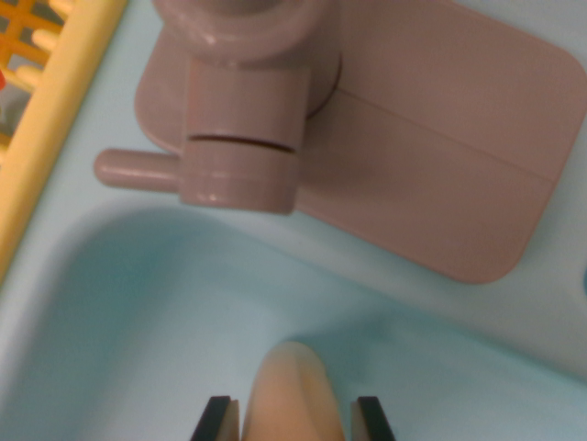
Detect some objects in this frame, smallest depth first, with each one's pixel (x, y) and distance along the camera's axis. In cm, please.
1. brown toy faucet: [257, 69]; 7.5 cm
2. yellow plastic basket: [51, 50]; 12.6 cm
3. light blue sink basin: [123, 312]; 17.5 cm

